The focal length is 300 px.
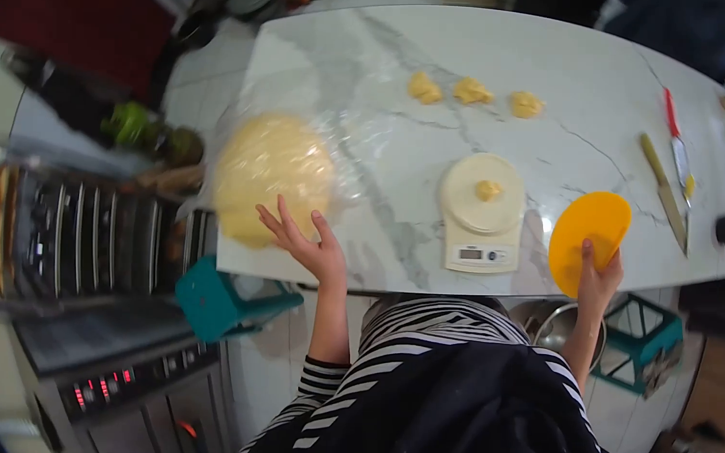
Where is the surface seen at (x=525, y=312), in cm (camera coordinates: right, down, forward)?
(59.2, 32.8, 95.1)

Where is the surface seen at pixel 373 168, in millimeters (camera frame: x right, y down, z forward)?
(19, -101, 506)

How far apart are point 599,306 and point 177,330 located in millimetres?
1298

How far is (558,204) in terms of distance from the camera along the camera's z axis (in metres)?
0.447

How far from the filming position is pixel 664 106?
0.365 metres

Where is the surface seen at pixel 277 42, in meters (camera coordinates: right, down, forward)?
(-0.203, -0.409, 0.561)

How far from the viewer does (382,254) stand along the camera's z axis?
1.631 ft

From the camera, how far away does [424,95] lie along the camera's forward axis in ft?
1.584

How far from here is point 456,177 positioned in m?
0.439

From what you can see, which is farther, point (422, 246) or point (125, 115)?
point (125, 115)

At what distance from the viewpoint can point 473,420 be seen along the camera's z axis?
6.29 inches

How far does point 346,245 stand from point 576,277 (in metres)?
0.372

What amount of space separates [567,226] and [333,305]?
1.148ft

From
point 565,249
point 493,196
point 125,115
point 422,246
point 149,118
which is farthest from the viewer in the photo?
point 149,118

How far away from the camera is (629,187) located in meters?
0.401

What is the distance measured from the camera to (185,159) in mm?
1372

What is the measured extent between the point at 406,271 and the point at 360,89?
34.0cm

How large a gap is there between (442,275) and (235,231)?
366 mm

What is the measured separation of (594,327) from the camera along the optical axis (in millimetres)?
281

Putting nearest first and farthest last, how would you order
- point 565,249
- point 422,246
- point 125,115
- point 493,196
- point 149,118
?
point 565,249 → point 493,196 → point 422,246 → point 125,115 → point 149,118

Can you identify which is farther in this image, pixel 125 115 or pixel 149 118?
pixel 149 118

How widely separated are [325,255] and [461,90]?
362 mm
